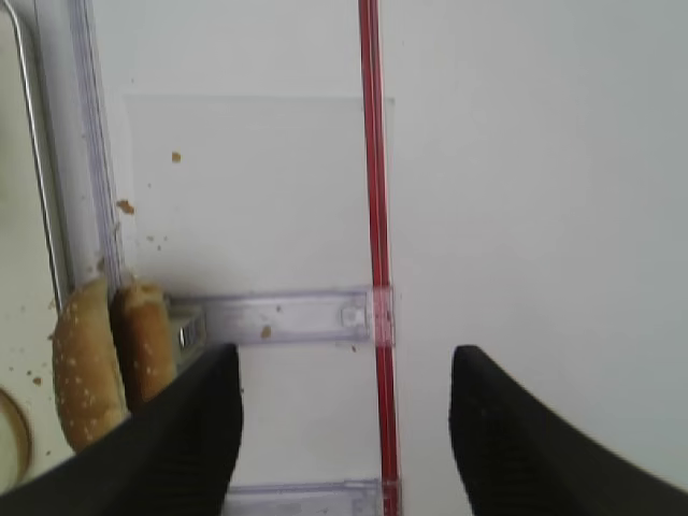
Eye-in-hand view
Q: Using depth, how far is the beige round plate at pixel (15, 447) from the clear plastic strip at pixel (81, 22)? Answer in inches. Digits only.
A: 10.2
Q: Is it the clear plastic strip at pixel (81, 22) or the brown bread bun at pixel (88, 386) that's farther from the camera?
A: clear plastic strip
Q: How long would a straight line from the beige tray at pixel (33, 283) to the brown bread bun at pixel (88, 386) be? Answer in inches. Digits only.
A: 5.1
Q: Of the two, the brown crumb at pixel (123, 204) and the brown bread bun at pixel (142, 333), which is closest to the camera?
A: brown bread bun
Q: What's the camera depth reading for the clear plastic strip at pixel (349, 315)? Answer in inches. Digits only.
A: 12.7
